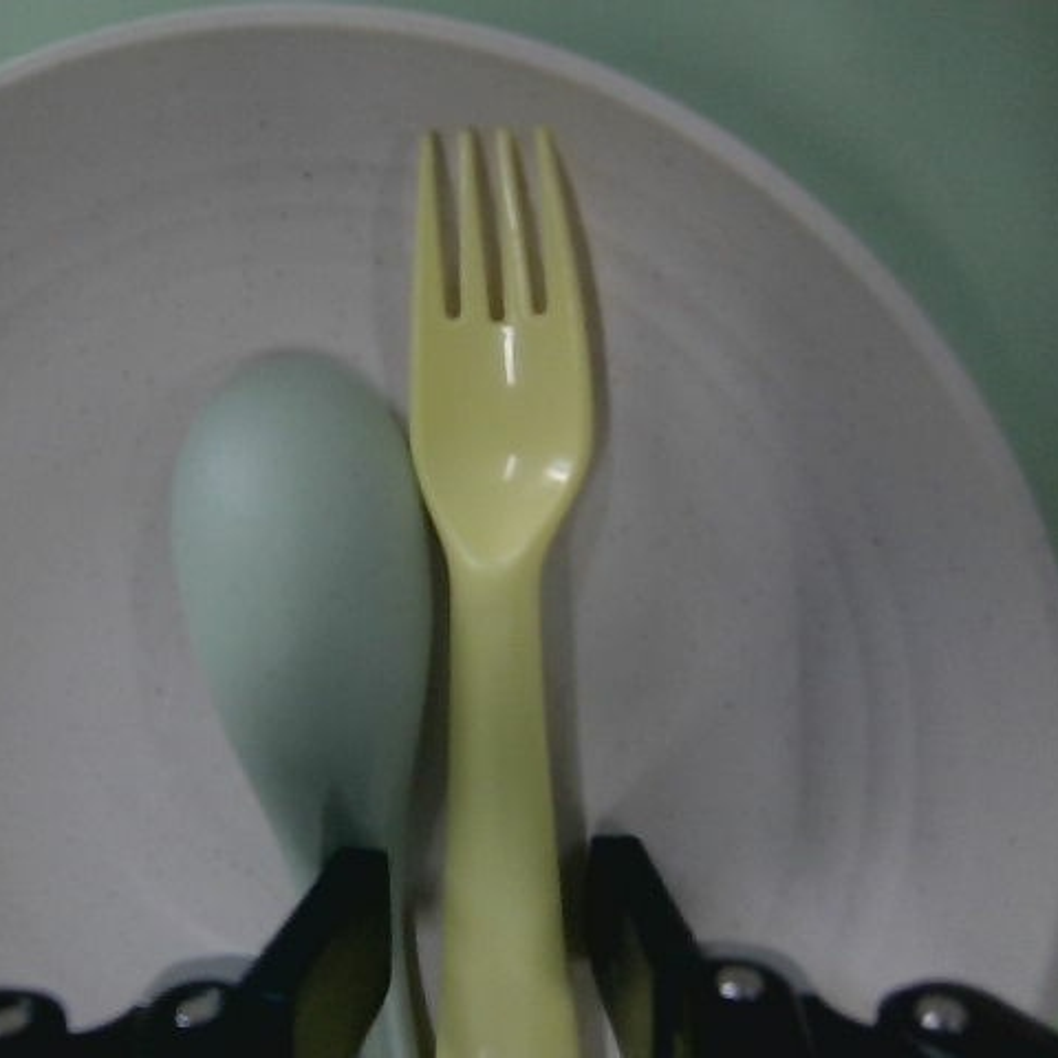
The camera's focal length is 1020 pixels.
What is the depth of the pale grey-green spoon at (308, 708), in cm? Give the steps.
Physical size ≈ 2.9 cm
Edge pixels: (220, 716), (422, 698)
Size in pixels = sqrt((422 - 220)^2 + (716 - 698)^2) = 203 px
Depth = focal length * physical size / size in pixels = 1020 * 2.9 / 203 = 14.6 cm
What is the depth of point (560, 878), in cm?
15.1
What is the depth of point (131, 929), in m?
0.165
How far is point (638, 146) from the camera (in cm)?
12.3
